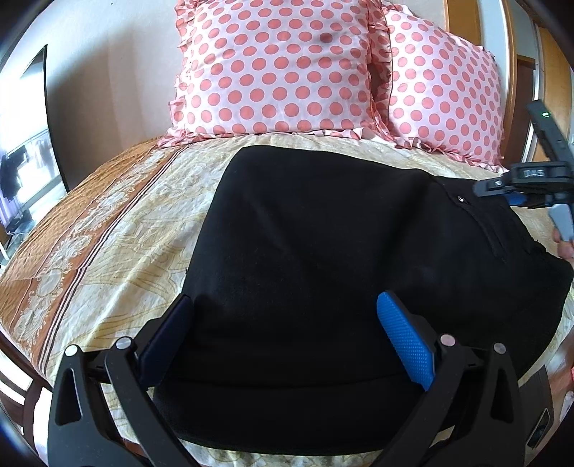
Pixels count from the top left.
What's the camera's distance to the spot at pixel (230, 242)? 131 millimetres
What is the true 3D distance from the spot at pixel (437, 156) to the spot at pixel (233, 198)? 443 millimetres
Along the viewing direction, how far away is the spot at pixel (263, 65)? 345 millimetres
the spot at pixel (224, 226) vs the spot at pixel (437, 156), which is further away the spot at pixel (437, 156)
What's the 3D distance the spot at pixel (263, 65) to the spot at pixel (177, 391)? 492 millimetres
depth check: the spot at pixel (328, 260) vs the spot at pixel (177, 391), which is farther the spot at pixel (328, 260)
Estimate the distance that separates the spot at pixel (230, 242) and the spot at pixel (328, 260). 59 millimetres
